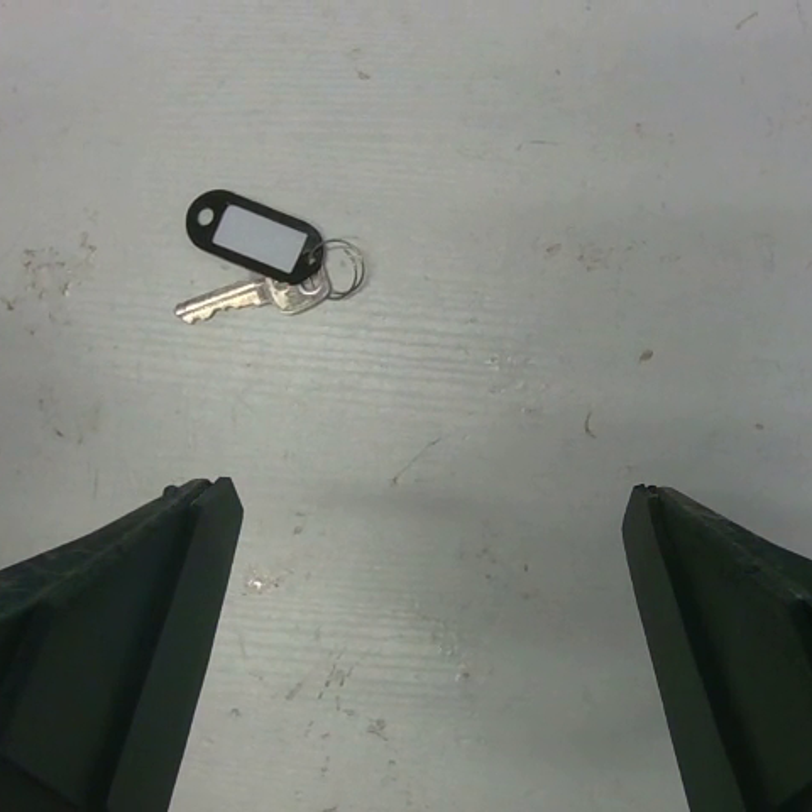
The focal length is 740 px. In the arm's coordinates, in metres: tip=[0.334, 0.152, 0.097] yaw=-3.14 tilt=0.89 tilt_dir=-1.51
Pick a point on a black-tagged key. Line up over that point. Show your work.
Black-tagged key: at (251, 235)
Going straight down, the gripper lands at: (452, 464)
Gap right in the image: about -0.066 m
Gap up in the image: about 0.075 m
Image right, in the arm's axes = (cos(yaw), sin(yaw)) = (cos(-3.14), sin(-3.14)) = (-1.000, -0.002)
Image up, in the arm's axes = (-sin(yaw), cos(yaw)) = (0.002, -1.000)
Move = gap right * image right + gap up * image up = -0.066 * (-1.000, -0.002) + 0.075 * (0.002, -1.000) = (0.066, -0.075) m
Goal = tip + move = (0.334, 0.152) + (0.066, -0.075) = (0.400, 0.077) m
Length of the move = sqrt(0.066^2 + (-0.075)^2) = 0.100 m
Lined up before the move (within 0.02 m)? 0.100 >= 0.02, so no
